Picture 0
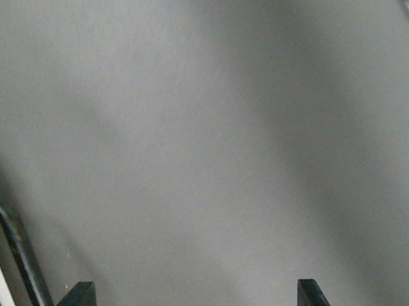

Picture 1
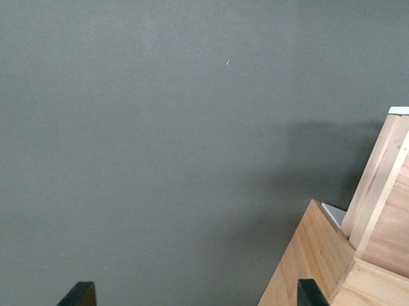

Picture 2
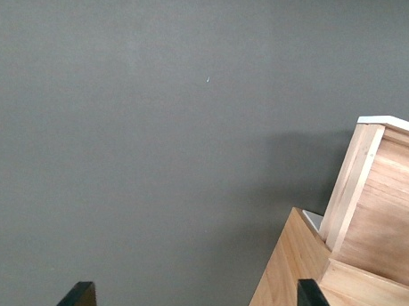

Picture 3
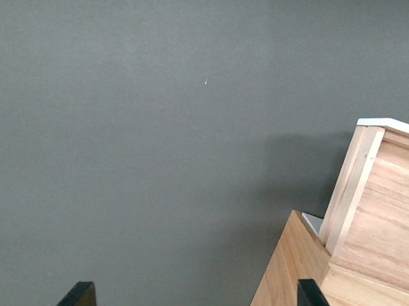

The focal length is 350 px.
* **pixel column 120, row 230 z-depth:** 59.5 cm
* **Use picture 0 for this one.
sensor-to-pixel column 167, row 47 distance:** 34.3 cm
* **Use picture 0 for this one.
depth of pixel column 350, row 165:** 37.2 cm
